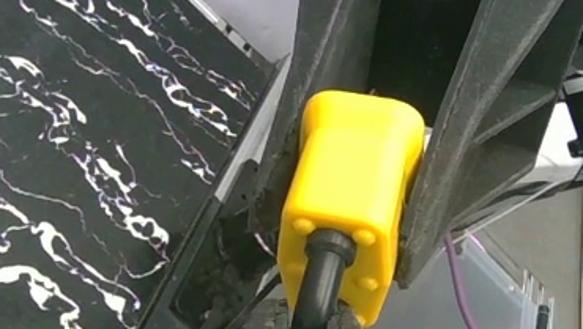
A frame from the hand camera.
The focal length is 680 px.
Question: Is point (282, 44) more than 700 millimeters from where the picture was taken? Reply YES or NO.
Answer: YES

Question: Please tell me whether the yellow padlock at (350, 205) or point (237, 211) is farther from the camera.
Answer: point (237, 211)

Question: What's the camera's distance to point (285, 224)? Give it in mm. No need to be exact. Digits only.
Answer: 144

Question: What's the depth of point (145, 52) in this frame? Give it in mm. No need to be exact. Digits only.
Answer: 691

